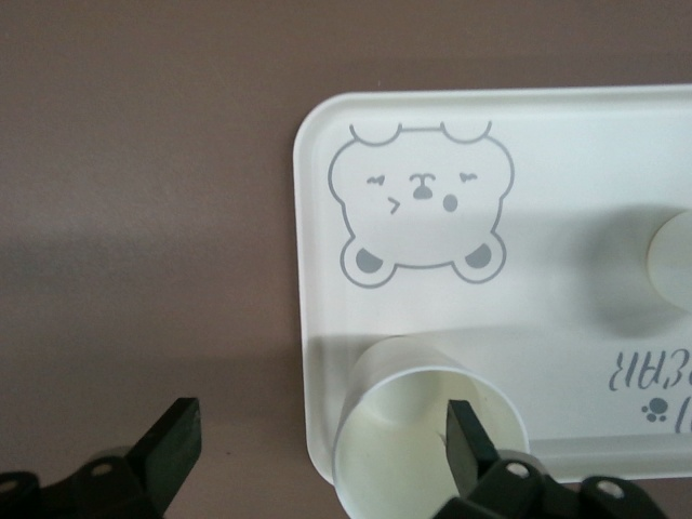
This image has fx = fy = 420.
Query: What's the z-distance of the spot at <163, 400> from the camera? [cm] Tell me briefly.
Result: Seen from the camera, the spot at <163, 400> lies at a depth of 24.3 cm.
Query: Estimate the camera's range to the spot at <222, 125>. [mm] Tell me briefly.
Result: The range from the camera to the spot at <222, 125> is 230 mm.
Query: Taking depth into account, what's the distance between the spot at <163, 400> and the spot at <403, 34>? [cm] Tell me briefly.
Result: The spot at <403, 34> lies at a distance from the spot at <163, 400> of about 24.8 cm.
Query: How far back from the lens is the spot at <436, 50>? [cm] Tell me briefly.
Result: The distance from the camera to the spot at <436, 50> is 23.0 cm.
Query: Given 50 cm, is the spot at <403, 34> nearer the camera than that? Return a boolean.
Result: true
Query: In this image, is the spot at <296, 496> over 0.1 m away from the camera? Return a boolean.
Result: true
